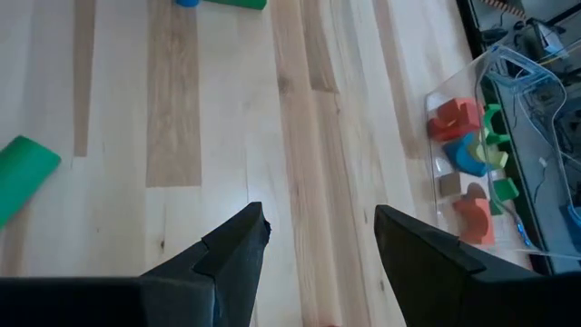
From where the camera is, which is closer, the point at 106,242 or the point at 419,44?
the point at 106,242

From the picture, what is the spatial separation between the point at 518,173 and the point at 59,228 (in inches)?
23.51

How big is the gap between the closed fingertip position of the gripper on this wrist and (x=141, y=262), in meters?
0.189

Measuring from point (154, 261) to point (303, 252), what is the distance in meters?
0.136

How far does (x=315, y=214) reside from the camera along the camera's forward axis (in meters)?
0.313

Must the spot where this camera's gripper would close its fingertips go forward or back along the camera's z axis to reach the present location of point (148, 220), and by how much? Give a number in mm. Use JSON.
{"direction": "forward", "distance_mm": 133}

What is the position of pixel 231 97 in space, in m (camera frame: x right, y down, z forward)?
(-0.065, -0.070, 0.306)

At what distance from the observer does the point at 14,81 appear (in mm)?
226

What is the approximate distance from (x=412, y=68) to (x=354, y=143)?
18.7 cm

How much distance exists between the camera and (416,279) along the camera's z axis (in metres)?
0.080

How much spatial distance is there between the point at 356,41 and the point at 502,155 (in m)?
0.276

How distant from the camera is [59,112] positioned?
23.4cm

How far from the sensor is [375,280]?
32.5 centimetres

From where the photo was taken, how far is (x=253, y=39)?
0.338 metres

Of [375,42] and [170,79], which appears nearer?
[170,79]

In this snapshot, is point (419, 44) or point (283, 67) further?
point (419, 44)

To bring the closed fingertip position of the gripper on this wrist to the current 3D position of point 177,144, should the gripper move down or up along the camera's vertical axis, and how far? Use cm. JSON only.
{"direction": "up", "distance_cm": 3.7}

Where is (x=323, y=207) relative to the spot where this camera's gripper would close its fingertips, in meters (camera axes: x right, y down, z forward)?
(0.021, 0.026, 0.211)

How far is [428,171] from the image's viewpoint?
1.343ft

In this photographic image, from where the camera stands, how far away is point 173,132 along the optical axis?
0.887 ft

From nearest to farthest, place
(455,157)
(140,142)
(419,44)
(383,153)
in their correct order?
(140,142) → (383,153) → (455,157) → (419,44)

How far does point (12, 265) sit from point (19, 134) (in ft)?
0.308

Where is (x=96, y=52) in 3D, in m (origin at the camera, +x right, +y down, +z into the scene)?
(-0.174, -0.100, 0.258)

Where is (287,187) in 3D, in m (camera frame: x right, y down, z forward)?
(-0.007, 0.023, 0.307)

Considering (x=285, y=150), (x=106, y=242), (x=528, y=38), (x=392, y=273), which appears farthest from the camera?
(x=528, y=38)

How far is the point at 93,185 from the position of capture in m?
0.231

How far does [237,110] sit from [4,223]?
0.655 feet
